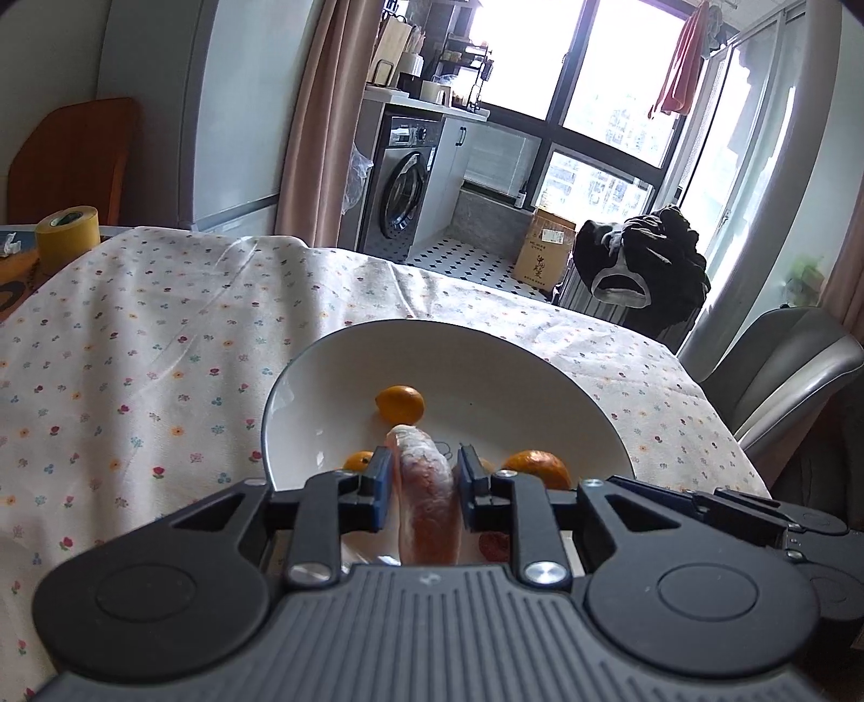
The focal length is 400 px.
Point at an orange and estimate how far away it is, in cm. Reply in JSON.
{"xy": [400, 403], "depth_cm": 23.1}
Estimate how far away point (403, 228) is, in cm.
190.1
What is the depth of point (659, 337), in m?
1.08
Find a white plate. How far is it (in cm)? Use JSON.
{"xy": [490, 396], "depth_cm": 26.8}
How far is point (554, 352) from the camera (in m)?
0.37
